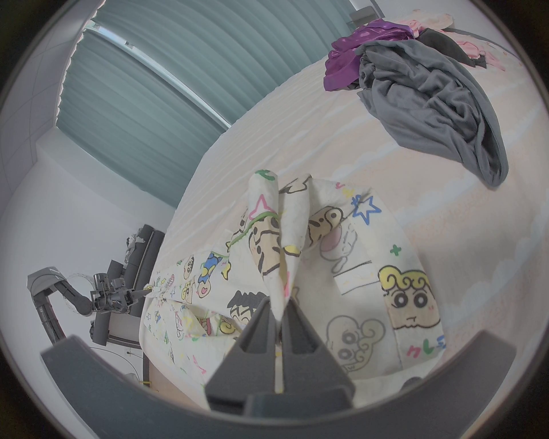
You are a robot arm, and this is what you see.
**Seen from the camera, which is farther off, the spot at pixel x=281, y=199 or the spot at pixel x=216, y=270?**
the spot at pixel x=216, y=270

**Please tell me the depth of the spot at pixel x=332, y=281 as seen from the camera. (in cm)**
11 centimeters

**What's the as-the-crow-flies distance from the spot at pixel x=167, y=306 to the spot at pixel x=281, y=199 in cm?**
32 centimeters

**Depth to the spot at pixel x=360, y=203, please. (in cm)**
12 centimeters

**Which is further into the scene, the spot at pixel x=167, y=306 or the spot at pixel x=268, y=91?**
the spot at pixel x=268, y=91

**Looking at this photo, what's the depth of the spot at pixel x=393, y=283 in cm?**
8 centimeters

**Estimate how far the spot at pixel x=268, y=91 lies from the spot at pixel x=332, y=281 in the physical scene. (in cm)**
162 centimeters

